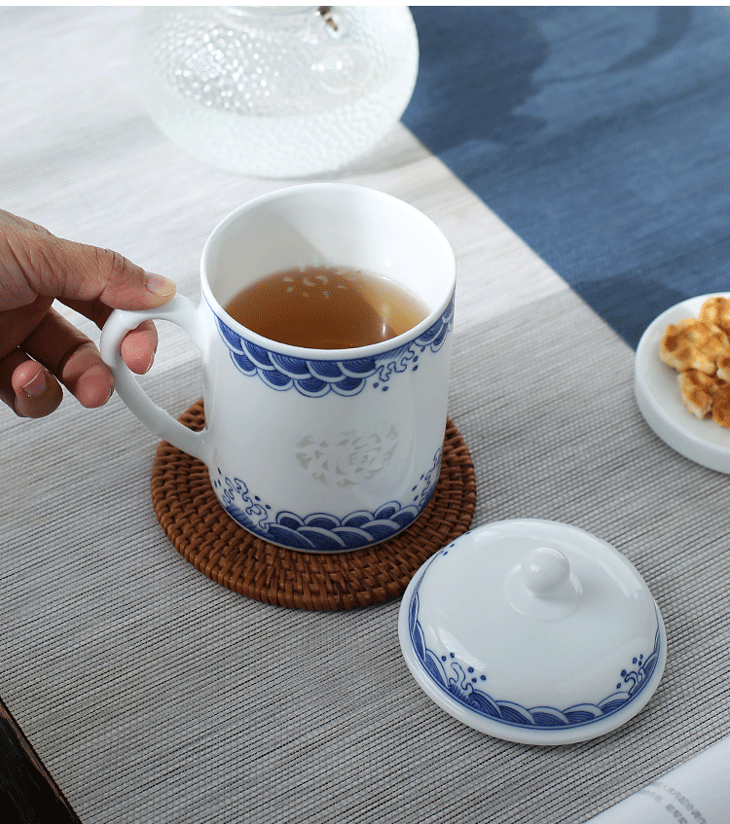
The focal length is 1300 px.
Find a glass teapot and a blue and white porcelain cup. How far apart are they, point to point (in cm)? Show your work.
Glass teapot: at (275, 82), depth ≈ 60.6 cm
Blue and white porcelain cup: at (302, 399), depth ≈ 42.4 cm
Gap in the image plane ≈ 15.1 cm
Depth gap = 60.6 - 42.4 = 18.2 cm
Total distance = sqrt(gap in the image plane^2 + depth gap^2) = sqrt(15.1^2 + 18.2^2) = 23.6 cm
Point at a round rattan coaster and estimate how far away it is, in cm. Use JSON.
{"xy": [301, 567], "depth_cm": 48.0}
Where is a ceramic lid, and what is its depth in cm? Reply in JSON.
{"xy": [532, 632], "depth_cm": 43.0}
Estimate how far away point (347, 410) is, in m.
0.43
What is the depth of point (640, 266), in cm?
62.5
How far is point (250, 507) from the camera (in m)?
0.48
